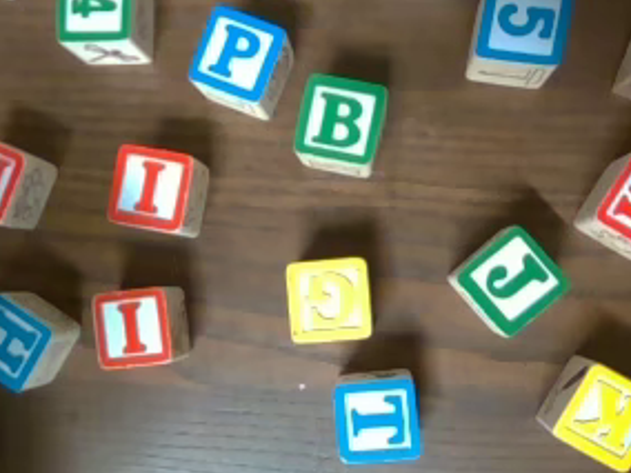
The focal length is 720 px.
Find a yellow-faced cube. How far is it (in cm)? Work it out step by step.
Pixel: (329, 287)
Opposite edges: (325, 260), (333, 341)
Span in the image = √((333 − 325)² + (341 − 260)²) = 81 px
True span ≈ 3.1 cm
Distance from the camera = focal length × true span ÷ span in the image = 720 × 3.1 ÷ 81 = 27.6 cm
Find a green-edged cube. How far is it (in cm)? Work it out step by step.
Pixel: (512, 280)
Opposite edges: (476, 310), (543, 252)
Span in the image = √((543 − 476)² + (310 − 252)²) = 89 px
True span ≈ 3.1 cm
Distance from the camera = focal length × true span ÷ span in the image = 720 × 3.1 ÷ 89 = 25.1 cm
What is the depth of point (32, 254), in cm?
31.9
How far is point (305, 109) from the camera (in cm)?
26.8
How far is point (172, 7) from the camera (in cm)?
30.4
